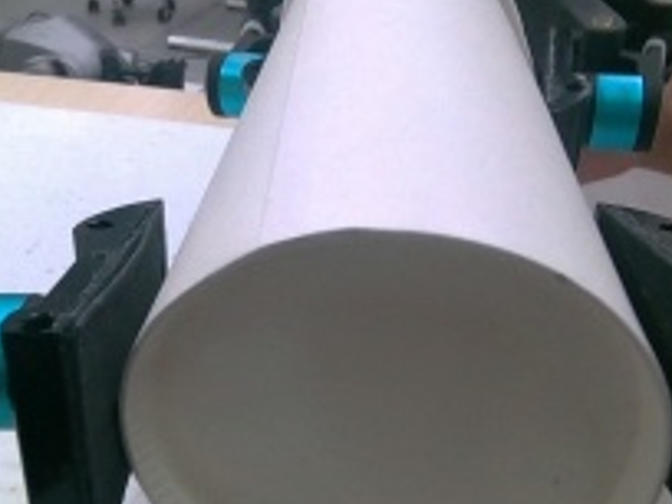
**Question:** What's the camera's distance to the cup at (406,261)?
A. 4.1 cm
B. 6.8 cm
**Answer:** B

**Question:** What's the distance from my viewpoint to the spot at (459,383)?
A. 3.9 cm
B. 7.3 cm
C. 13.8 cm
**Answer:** B

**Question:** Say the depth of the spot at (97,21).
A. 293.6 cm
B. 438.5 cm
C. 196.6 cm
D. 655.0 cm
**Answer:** A

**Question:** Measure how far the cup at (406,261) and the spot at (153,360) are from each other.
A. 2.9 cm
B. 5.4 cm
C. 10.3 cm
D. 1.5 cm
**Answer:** A

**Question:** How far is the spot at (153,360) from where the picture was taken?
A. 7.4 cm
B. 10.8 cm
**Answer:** A

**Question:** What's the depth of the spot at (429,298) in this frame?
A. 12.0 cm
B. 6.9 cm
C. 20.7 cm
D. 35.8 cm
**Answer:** B

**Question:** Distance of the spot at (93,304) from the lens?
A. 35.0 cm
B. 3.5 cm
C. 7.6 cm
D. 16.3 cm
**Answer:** C

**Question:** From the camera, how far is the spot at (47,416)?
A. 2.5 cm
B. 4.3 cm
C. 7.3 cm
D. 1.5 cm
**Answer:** C

